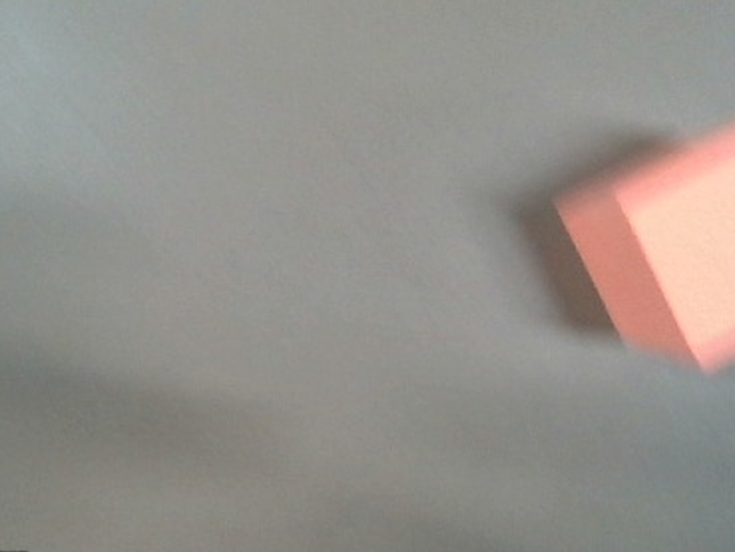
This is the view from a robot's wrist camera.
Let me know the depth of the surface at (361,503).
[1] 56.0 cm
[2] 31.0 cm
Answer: [2]
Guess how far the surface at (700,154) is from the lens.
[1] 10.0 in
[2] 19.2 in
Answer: [1]
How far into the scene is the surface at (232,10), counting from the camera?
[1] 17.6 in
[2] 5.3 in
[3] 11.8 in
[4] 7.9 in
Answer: [3]
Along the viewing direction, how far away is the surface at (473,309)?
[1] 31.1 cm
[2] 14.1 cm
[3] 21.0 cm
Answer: [1]
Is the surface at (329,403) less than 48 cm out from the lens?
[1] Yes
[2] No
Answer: [1]
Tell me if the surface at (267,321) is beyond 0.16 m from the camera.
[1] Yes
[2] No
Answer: [1]
